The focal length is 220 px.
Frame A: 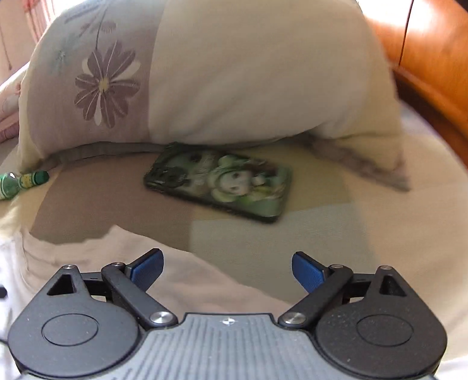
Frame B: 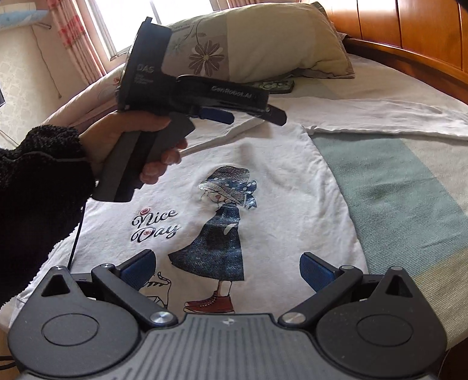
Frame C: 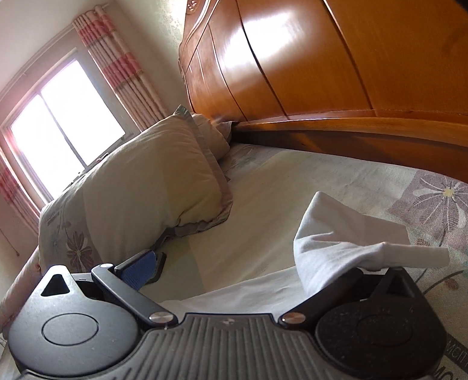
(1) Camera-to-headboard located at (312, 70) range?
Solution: 32.4 cm
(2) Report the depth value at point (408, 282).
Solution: 6.2 cm
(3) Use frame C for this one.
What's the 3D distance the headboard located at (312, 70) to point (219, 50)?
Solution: 42.0 cm
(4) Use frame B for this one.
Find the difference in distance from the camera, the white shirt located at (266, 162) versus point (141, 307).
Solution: 21.3 cm
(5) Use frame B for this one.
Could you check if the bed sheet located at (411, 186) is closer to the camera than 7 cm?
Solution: no
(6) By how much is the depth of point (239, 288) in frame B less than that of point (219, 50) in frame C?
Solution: 45.7 cm
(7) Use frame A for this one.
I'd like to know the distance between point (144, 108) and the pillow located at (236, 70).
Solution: 9.9 cm
